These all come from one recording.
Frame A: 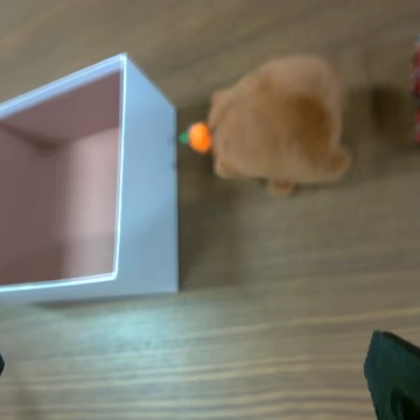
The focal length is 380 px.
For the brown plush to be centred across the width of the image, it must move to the left.
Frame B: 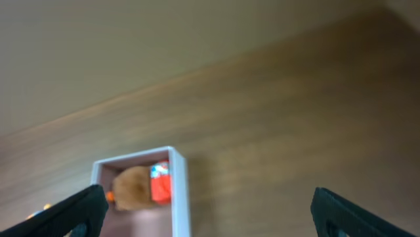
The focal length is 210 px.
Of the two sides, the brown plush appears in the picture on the left.
